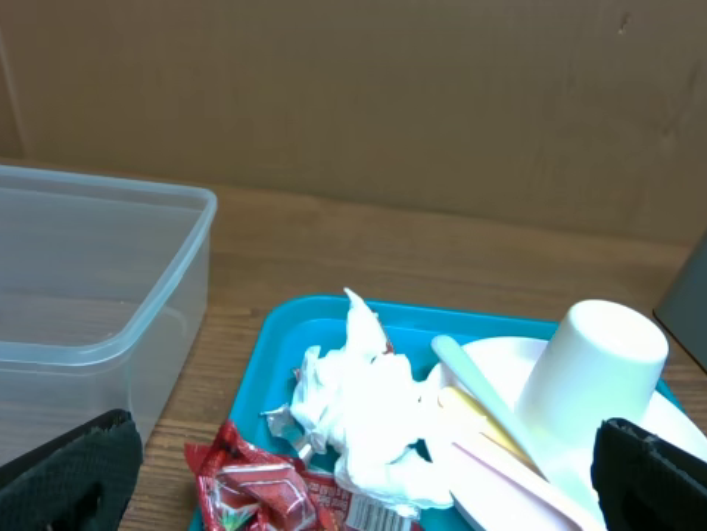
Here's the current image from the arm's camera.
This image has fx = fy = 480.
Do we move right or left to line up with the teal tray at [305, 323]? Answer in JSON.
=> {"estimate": "left"}
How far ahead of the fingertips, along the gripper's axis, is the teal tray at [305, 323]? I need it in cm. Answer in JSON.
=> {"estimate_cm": 25.5}
